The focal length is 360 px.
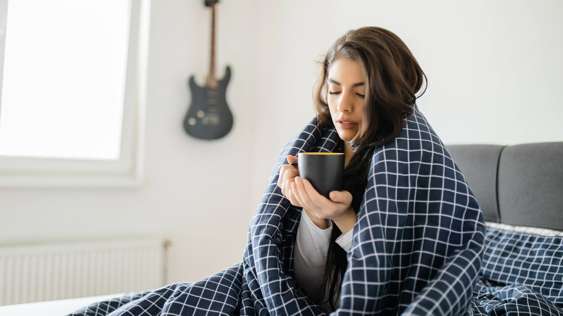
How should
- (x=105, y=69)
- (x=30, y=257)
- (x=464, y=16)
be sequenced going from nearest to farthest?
(x=464, y=16)
(x=30, y=257)
(x=105, y=69)

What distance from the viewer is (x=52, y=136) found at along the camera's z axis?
76.0 inches

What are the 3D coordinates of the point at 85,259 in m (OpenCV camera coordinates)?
(-1.01, 0.52, 1.85)

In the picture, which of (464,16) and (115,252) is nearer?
(464,16)

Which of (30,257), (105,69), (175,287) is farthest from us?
(105,69)

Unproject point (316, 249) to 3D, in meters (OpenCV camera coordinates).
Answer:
(0.08, 0.22, 0.84)

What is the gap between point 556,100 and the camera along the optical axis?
1.09 m

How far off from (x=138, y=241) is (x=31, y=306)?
1.00 metres

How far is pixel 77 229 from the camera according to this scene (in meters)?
1.89

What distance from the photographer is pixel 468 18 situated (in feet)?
4.30

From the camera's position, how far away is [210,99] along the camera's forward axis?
7.19 ft

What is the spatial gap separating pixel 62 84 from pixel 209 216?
3.68 feet

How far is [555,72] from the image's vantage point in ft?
3.59

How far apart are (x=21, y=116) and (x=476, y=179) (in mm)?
2116

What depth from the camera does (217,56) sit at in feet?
7.39

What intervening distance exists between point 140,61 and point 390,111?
181 centimetres

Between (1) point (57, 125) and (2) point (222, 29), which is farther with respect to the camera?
(2) point (222, 29)

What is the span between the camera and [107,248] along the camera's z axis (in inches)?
74.5

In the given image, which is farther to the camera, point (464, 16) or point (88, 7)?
point (88, 7)

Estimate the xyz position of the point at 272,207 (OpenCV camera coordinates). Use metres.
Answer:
(-0.02, 0.12, 0.88)

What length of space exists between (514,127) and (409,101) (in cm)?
62

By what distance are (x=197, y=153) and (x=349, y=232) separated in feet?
5.38

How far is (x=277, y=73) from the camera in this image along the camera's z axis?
2.24m
